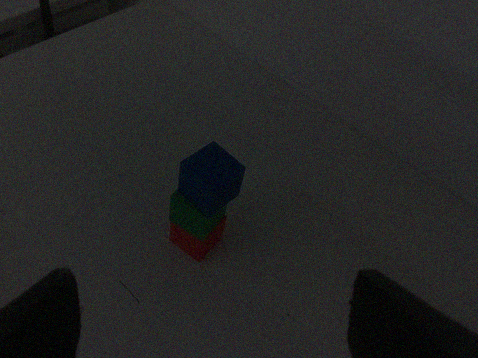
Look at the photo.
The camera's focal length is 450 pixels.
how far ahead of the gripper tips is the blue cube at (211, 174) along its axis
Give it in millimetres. 330
